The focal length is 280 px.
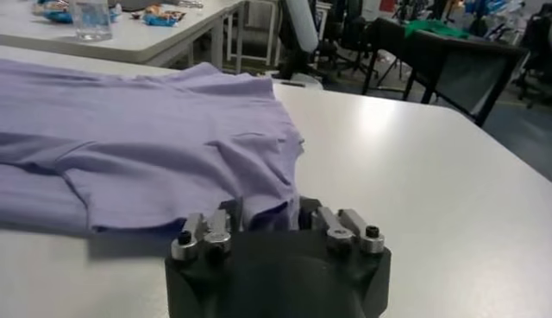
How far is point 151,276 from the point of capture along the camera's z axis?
0.20 m

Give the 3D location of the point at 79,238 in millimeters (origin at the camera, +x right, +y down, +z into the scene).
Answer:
(-176, 69, 247)

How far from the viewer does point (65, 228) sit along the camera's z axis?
251mm

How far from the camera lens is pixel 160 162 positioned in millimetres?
282

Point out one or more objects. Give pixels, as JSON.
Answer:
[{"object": "shirt", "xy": [146, 130]}]

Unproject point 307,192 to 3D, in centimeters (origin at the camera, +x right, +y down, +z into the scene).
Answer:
(3.1, 3.4, 30.5)

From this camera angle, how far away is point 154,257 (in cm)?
23.8

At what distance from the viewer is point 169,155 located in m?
0.28

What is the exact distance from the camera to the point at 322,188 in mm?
313

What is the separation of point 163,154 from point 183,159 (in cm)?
2.1

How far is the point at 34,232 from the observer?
243 millimetres

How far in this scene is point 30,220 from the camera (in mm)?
249
